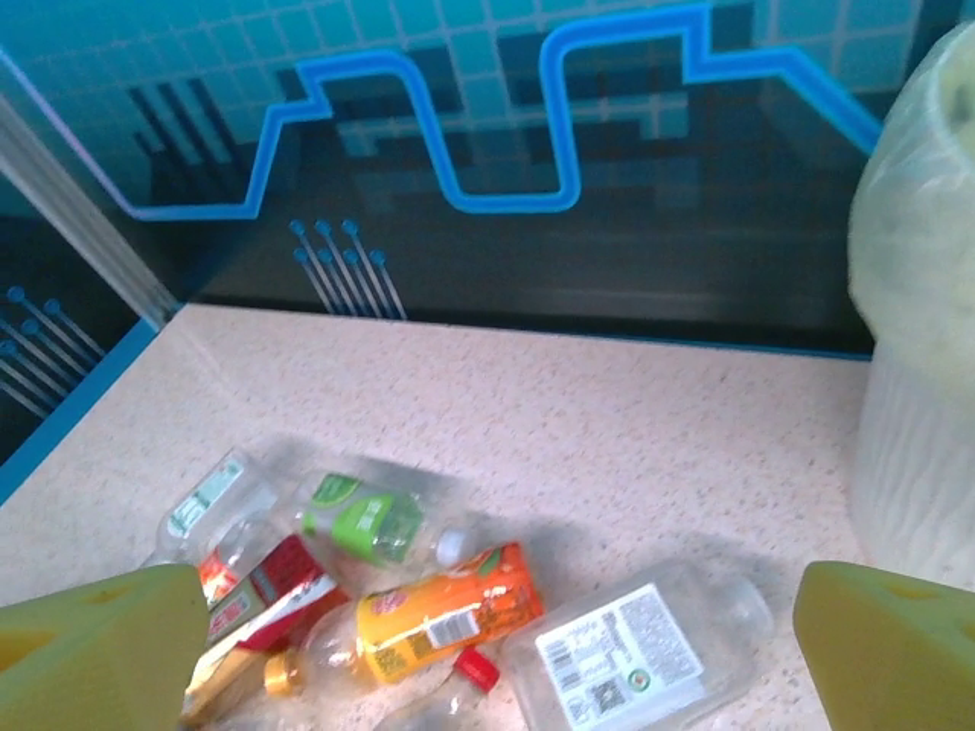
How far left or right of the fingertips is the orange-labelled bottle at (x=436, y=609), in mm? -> Left by 38 mm
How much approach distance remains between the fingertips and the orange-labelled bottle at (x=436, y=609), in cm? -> 22.0 cm
